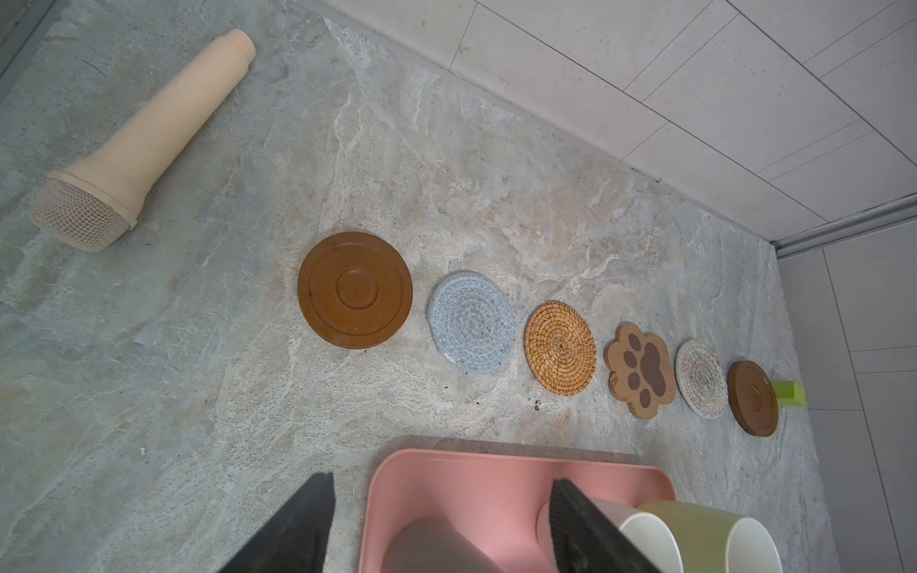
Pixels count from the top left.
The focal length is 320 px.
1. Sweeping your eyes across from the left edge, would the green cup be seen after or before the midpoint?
After
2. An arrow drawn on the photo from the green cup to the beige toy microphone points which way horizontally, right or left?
Left
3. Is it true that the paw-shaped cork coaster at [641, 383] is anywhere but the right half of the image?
No
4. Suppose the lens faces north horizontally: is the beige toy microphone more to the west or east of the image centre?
West
